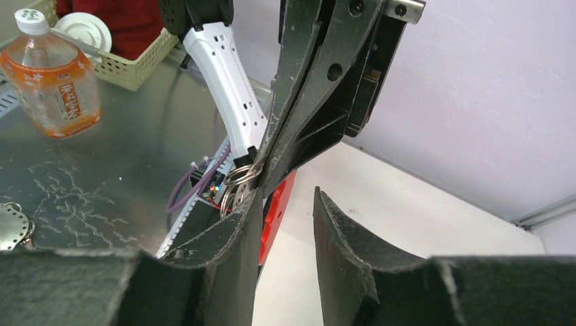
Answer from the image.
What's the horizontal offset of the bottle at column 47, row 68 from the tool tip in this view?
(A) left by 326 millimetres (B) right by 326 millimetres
A
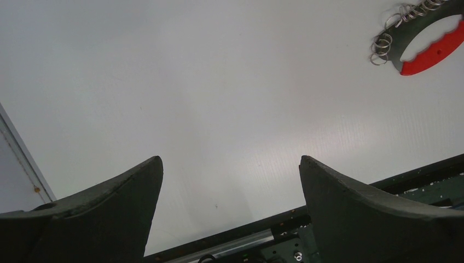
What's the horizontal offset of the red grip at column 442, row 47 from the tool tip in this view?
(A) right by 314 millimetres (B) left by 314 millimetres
A
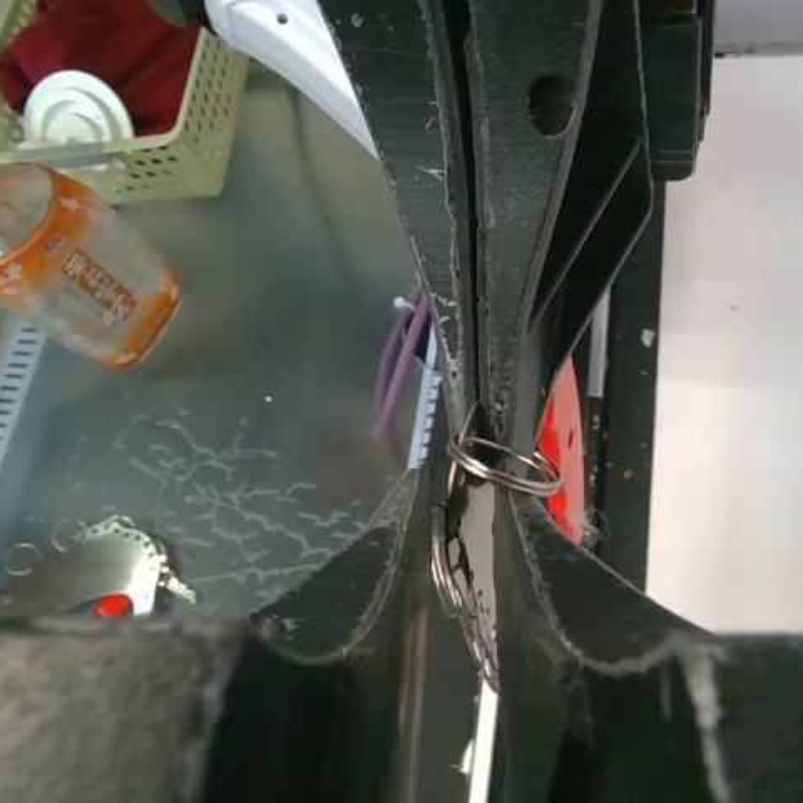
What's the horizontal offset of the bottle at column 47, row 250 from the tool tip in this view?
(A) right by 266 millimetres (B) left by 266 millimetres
B
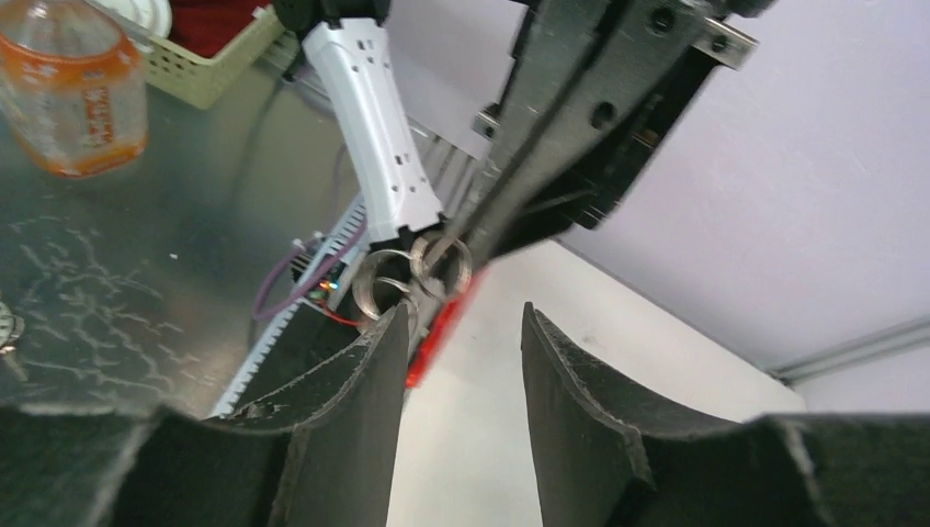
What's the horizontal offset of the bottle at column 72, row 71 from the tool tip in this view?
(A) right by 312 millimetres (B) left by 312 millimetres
B
